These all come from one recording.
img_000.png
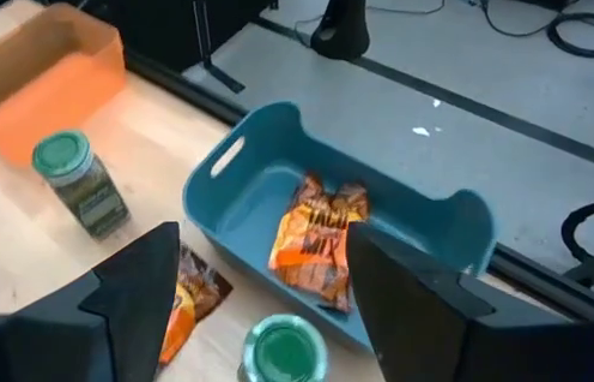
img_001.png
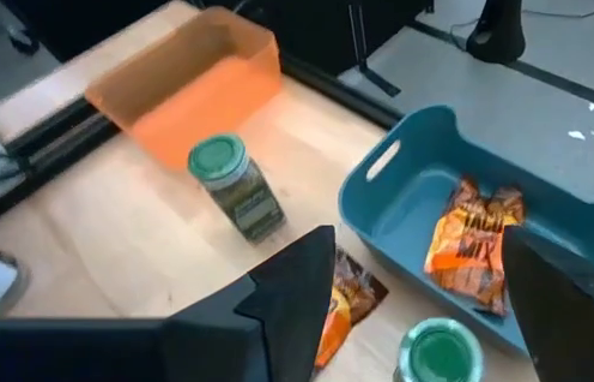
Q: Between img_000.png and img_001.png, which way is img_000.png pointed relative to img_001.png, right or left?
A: Right.
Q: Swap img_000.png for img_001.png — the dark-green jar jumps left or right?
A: Right.
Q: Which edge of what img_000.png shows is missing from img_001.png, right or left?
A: Right.
